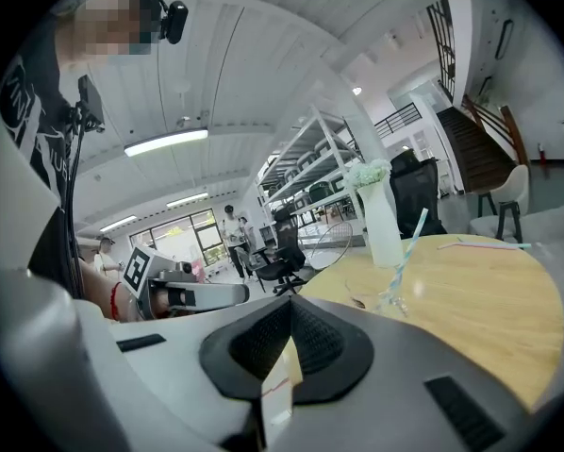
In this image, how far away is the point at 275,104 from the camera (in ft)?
6.670

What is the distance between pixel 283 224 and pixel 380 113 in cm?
703.1

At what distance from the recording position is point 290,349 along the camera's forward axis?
0.685 ft

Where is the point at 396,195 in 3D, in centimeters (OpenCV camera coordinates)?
(105.4, -28.2, 107.5)

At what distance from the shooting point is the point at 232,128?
222.4cm

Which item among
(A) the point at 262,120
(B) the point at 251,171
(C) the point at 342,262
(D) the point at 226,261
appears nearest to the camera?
(C) the point at 342,262

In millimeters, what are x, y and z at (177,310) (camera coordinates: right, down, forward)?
(-154, 123, 166)

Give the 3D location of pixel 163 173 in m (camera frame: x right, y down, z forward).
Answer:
(-2.686, -1.184, 2.628)

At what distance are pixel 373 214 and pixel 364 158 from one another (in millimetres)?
1480

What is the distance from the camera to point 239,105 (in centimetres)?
181.7

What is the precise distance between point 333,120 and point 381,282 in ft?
5.860

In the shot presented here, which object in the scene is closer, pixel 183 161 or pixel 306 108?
pixel 306 108

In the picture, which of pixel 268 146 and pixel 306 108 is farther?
pixel 268 146

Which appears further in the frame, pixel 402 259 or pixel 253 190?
pixel 253 190

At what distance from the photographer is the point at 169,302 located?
156 millimetres

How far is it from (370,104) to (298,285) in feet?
25.712

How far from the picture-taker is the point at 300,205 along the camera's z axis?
2.139 m

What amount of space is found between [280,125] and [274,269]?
260.8 cm

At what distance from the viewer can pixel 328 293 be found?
1.125 ft

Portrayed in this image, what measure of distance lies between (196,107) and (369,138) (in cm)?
232.2

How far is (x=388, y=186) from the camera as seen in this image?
4.241 ft

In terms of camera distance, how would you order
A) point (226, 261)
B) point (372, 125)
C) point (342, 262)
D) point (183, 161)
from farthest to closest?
point (226, 261)
point (183, 161)
point (372, 125)
point (342, 262)

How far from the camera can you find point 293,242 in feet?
5.922
